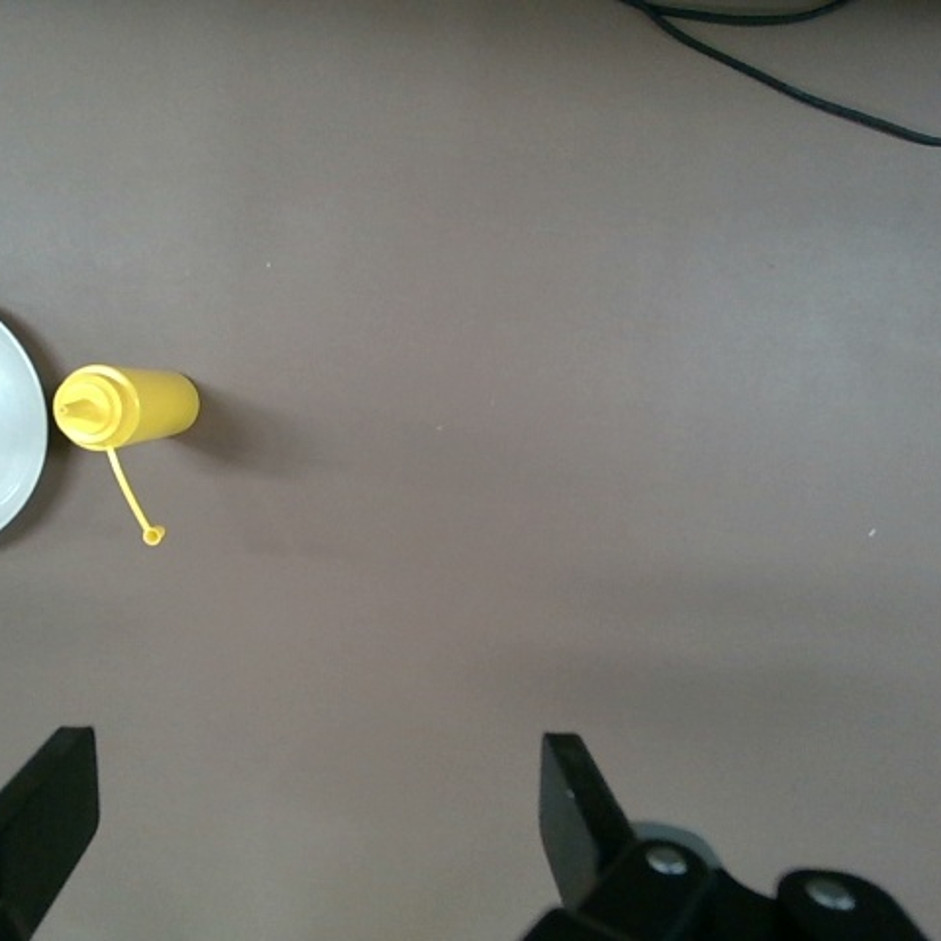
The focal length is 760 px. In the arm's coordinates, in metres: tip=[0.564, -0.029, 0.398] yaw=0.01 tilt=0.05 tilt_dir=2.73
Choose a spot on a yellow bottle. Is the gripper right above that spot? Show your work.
Yellow bottle: at (126, 406)
Spot straight below the gripper: (379, 501)
Error right in the picture ~ -0.142 m
Error up in the picture ~ 0.073 m
Picture right, in the arm's axes = (cos(yaw), sin(yaw)) = (cos(0.01), sin(0.01)) = (1.000, 0.010)
Picture up, in the arm's axes = (-sin(yaw), cos(yaw)) = (-0.010, 1.000)
Move = error right * picture right + error up * picture up = -0.142 * (1.000, 0.010) + 0.073 * (-0.010, 1.000) = (-0.143, 0.072) m
New position = tip + move = (0.564, -0.029) + (-0.143, 0.072) = (0.421, 0.043) m
Length of the move = sqrt((-0.143)**2 + 0.072**2) = 0.160 m
Lined up (within 0.02 m)? 0.160 >= 0.02, so no
